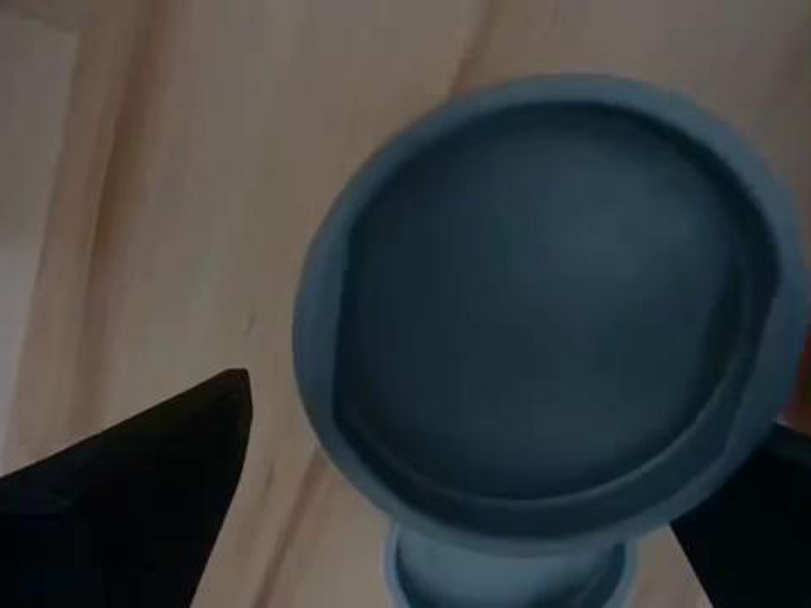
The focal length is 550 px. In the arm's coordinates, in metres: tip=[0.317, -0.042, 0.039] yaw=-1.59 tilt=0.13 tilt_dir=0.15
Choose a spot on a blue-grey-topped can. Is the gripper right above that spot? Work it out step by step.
Blue-grey-topped can: pixel (551, 304)
Where the gripper would land: (453, 405)
Gap right in the image ≈ 0.012 m
Gap up in the image ≈ 0.026 m
Image right, in the arm's axes = (cos(yaw), sin(yaw)) = (cos(-1.59), sin(-1.59)) = (-0.019, -1.000)
Image up, in the arm's axes = (-sin(yaw), cos(yaw)) = (1.000, -0.019)
Move = gap right · image right + gap up · image up = 0.012 · (-0.019, -1.000) + 0.026 · (1.000, -0.019) = (0.026, -0.012) m
Target = tip + move = (0.317, -0.042) + (0.026, -0.012) = (0.343, -0.054) m
Distance to move = √(0.026² + (-0.012)²) = 0.029 m
Lined up (within 0.02 m)? 0.029 ≥ 0.02, so no
